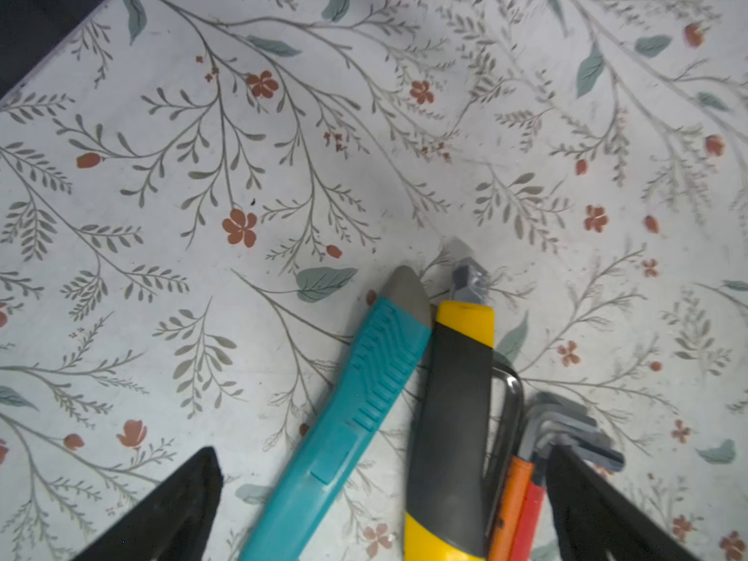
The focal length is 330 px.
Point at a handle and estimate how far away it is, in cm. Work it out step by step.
Location: (392, 338)
Endpoints: (309, 432), (358, 459)
Size in the image = sqrt((358 - 309)^2 + (459 - 432)^2) = 56 px
Real size: about 2.7 cm
Distance = focal length * real size / size in the image = 330 * 2.7 / 56 = 15.9 cm
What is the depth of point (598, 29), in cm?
21.9
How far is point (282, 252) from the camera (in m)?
0.177
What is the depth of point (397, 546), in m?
0.172
